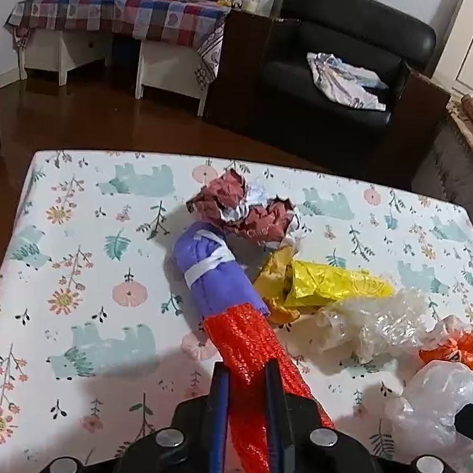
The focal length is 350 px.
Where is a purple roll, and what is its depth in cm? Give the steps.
Pixel: (217, 280)
Opposite edges: (191, 292), (238, 264)
Span in pixels = sqrt((238 - 191)**2 + (292 - 264)**2) = 55 px
Real span ~ 3.5 cm
Depth = focal length * real span / span in pixels = 350 * 3.5 / 55 = 22.3 cm
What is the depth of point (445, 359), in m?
0.206
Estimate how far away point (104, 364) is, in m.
0.185
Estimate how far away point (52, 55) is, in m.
1.382
